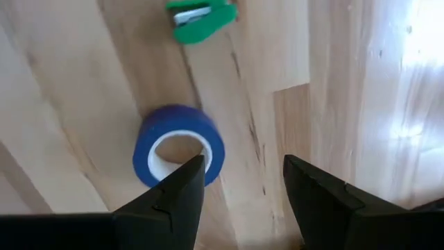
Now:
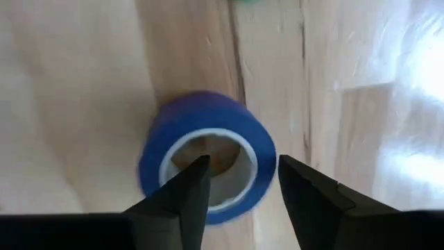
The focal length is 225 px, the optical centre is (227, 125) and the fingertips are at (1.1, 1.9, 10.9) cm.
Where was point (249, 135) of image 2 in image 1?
[204, 133]
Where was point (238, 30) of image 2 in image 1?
[189, 61]
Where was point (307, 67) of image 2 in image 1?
[243, 80]
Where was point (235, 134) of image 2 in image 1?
[195, 133]
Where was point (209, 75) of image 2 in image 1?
[174, 93]
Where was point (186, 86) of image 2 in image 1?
[160, 102]
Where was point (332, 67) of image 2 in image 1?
[261, 78]
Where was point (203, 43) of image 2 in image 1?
[166, 72]
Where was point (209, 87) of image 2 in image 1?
[175, 101]
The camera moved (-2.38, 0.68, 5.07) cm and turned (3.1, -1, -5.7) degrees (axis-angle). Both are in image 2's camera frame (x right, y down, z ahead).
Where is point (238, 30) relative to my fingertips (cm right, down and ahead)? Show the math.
In image 1: (189, 61)
Lens distortion: small
Without the rotation = (189, 61) rotated by (-3.1, 1, 5.7) degrees = (199, 71)
Disparity in y = 71 - 30 = 41 px
Pixels from centre = 71 - 125 = -54 px
Depth = (focal length × move down - pixels from centre × move ahead) / disparity = (225 × 0.68 - (-54) × 5.07) / 41 = (153 - (-273.78)) / 41 = 426.78 / 41 = 10.4 cm
Right of the camera = (x - centre x) × depth / focal length = (238 - 227) × 10.4 / 225 = 0.5 cm
Down from the camera = (y - centre y) × depth / focal length = (30 - 125) × 10.4 / 225 = -4.4 cm
From the fingertips = (right, down, depth) - fingertips = (0.5, -4.4, 10.4) - (1.1, 1.9, 10.9) = (-0.6, -6.3, -0.5) cm
Between the fingers? no
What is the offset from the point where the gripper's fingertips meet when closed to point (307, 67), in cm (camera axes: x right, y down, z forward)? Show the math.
In image 1: (243, 80)
Lens distortion: small
Without the rotation = (243, 80) rotated by (-3.1, 1, 5.7) degrees = (251, 94)
Disparity in x = 251 - 307 = -56 px
Pixels from centre = 251 - 227 = 24 px
Depth = (focal length × move right - pixels from centre × move ahead) / disparity = (225 × (-2.38) - 24 × 5.07) / (-56) = (-535.5 - 121.68) / (-56) = -657.18 / (-56) = 11.7 cm
Right of the camera = (x - centre x) × depth / focal length = (307 - 227) × 11.7 / 225 = 4.2 cm
Down from the camera = (y - centre y) × depth / focal length = (67 - 125) × 11.7 / 225 = -3.0 cm
From the fingertips = (right, down, depth) - fingertips = (4.2, -3.0, 11.7) - (1.1, 1.9, 10.9) = (3.1, -4.9, 0.8) cm
Between the fingers? no
